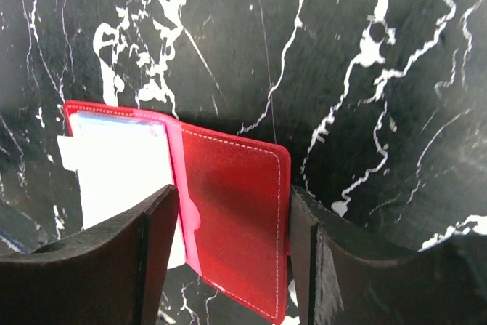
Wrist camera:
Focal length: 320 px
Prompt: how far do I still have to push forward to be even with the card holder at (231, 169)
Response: about 0.006 m

